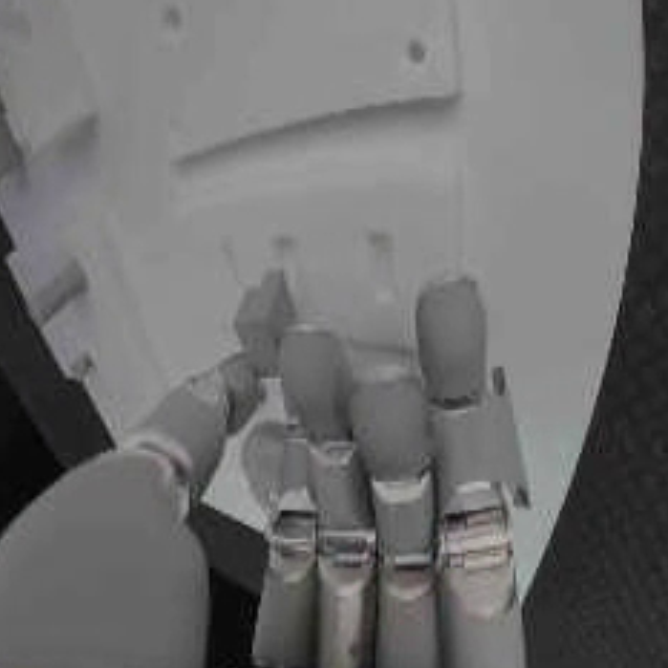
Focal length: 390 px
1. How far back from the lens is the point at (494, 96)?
106 millimetres
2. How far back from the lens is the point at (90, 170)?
181 millimetres
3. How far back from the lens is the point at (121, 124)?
158 millimetres
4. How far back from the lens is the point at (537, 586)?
190 millimetres
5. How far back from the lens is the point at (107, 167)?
175 millimetres
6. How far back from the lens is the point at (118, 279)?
204 millimetres
